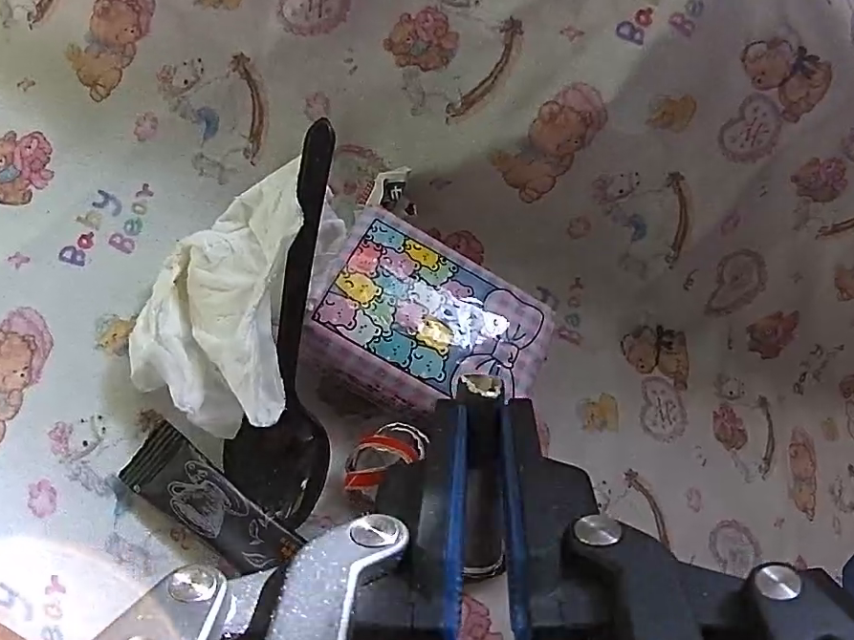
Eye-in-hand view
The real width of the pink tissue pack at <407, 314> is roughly 6.8 cm.
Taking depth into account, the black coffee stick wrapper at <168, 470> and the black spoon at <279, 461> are 3.2 cm apart.
